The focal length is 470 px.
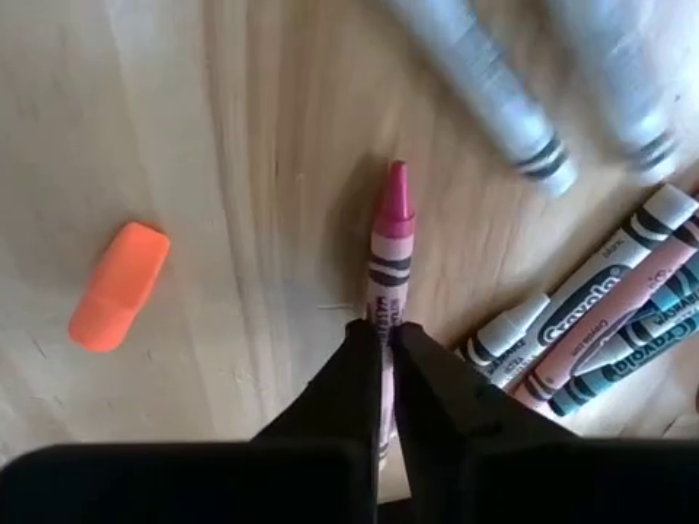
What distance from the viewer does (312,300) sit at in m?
0.108

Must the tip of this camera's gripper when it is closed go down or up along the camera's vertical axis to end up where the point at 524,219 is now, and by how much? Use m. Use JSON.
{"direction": "up", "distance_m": 0.028}

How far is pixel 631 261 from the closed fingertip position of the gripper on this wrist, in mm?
60

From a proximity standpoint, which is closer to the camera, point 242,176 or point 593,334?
point 242,176

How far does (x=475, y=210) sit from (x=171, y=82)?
0.209 feet

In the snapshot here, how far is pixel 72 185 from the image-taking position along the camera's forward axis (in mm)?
79

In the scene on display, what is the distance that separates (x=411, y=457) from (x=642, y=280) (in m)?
0.074

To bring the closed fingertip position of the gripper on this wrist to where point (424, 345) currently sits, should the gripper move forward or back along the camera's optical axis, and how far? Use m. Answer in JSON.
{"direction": "back", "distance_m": 0.019}

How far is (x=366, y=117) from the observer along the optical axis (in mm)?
83

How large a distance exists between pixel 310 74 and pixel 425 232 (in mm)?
42

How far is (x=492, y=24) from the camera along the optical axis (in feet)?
0.252

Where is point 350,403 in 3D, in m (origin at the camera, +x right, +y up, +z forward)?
(0.000, -0.020, 0.067)

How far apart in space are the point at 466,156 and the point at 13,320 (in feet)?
0.317

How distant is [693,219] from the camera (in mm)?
107

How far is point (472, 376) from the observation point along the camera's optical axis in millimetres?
77

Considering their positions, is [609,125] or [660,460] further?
[609,125]

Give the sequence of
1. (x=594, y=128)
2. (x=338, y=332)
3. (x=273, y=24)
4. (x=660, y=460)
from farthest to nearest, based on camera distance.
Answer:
(x=338, y=332)
(x=594, y=128)
(x=273, y=24)
(x=660, y=460)

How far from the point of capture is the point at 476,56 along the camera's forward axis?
0.077 m

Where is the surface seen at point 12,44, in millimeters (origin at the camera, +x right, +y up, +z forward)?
(-47, 30, 65)

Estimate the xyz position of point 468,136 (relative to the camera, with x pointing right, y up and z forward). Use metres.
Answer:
(0.022, 0.024, 0.089)

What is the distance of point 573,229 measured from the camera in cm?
11.1

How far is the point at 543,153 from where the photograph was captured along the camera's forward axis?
3.60 inches

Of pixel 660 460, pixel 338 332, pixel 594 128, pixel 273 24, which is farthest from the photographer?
pixel 338 332

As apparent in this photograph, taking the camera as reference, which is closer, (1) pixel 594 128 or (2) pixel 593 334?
(1) pixel 594 128

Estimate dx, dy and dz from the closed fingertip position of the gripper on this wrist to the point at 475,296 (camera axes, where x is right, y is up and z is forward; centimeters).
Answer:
(2.2, 1.0, 0.9)

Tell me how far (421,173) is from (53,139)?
0.064 m

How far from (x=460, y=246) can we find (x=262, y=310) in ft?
0.154
